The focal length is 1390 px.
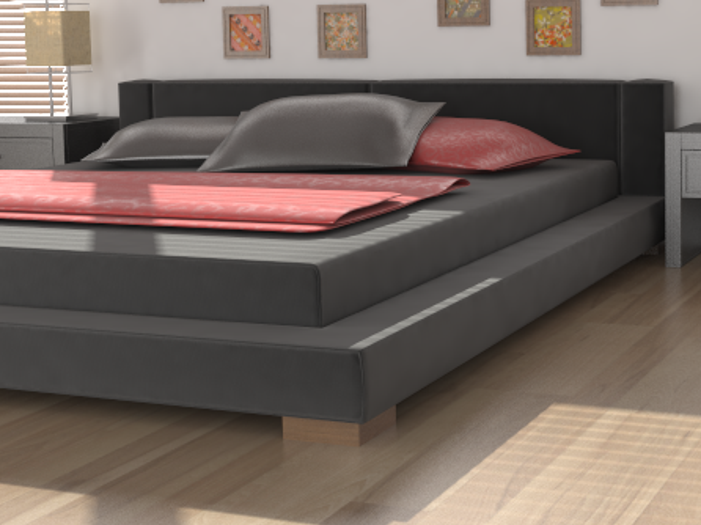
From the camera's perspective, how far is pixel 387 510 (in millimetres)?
2262

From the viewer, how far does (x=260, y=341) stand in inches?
104

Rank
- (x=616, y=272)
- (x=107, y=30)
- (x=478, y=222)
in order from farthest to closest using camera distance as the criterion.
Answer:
(x=107, y=30), (x=616, y=272), (x=478, y=222)

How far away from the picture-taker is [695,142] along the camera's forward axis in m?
4.19

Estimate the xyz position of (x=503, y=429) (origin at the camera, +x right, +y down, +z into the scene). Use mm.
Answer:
(292, 317, 2664)

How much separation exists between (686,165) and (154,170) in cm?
171

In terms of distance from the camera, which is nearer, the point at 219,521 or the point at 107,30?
the point at 219,521

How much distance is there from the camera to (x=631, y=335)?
3397 mm

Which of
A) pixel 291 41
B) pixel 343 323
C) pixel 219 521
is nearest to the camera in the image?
pixel 219 521

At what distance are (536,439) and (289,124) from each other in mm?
2065

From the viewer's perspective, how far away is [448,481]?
2384 mm

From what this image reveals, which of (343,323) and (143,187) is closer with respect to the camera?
(343,323)

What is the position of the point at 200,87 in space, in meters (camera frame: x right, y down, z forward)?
(-0.56, -0.66, 5.27)

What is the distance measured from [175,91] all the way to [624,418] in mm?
3029

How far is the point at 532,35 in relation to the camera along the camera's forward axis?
15.8 ft

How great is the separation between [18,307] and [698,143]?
2152 millimetres

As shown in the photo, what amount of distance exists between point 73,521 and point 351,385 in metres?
0.54

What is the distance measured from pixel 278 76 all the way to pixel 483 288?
2439 mm

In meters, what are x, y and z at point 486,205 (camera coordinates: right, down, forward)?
(0.35, -0.15, 3.54)

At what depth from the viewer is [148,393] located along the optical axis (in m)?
2.76

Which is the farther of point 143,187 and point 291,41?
point 291,41

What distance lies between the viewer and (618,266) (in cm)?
403

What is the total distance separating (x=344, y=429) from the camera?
261 cm
